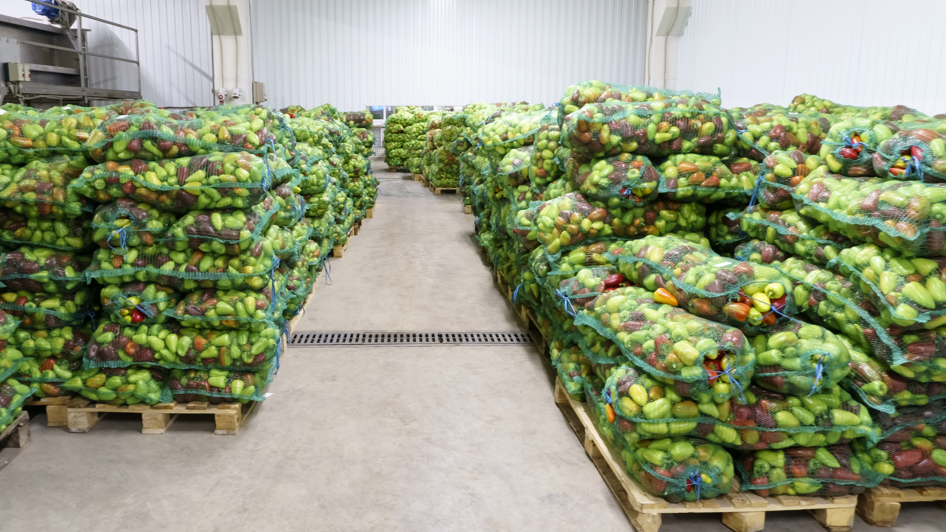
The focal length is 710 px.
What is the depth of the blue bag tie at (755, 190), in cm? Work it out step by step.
Endpoints: (761, 173), (749, 211)
True span ~ 17.4 cm
Apparent span = sqrt((761 - 749)**2 + (211 - 173)**2) = 40 px
Distance from the camera = focal length * true span / apparent span = 710 * 17.4 / 40 = 308.8 cm
